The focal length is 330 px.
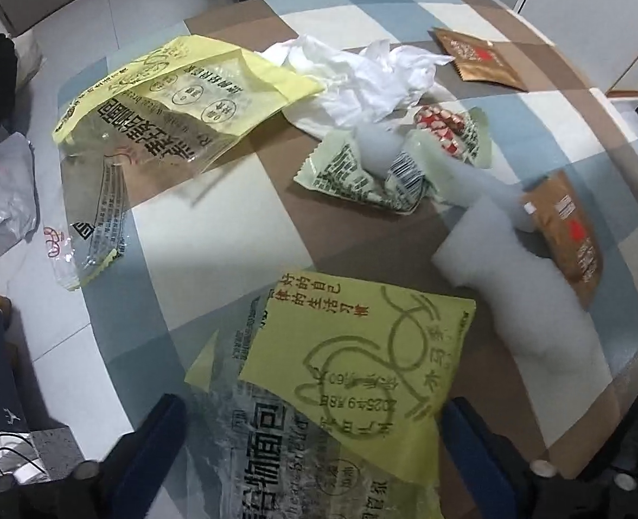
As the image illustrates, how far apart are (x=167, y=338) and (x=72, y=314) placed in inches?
23.38

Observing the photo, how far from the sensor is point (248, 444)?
0.300 feet

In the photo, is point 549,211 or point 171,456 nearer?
point 171,456

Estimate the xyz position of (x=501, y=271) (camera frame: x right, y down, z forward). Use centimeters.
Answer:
(7.2, 0.3, 11.8)

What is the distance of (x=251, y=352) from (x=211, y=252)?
4.9 cm

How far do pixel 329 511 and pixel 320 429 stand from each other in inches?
1.11

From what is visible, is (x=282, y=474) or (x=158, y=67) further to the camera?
(x=158, y=67)

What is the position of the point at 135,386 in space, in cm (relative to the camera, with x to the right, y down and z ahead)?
(-7.3, 4.7, 11.0)

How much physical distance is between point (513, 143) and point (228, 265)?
174 mm

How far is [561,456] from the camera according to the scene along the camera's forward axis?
109 millimetres

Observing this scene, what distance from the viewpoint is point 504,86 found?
0.623ft

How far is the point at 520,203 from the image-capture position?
13.1 cm

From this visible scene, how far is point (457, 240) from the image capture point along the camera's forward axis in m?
0.12

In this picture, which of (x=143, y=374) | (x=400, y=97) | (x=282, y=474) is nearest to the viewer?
(x=282, y=474)

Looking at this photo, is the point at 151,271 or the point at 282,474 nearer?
the point at 282,474

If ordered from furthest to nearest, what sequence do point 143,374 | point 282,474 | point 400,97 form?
point 400,97, point 143,374, point 282,474

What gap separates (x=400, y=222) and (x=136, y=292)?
115 millimetres

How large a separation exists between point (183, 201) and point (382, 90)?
0.329ft

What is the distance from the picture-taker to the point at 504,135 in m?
0.17

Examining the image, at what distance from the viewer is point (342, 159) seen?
0.14 metres

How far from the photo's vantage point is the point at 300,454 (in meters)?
0.09

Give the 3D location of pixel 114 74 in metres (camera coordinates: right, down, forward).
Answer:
(-0.115, -0.113, 0.146)

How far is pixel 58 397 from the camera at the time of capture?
0.47 metres
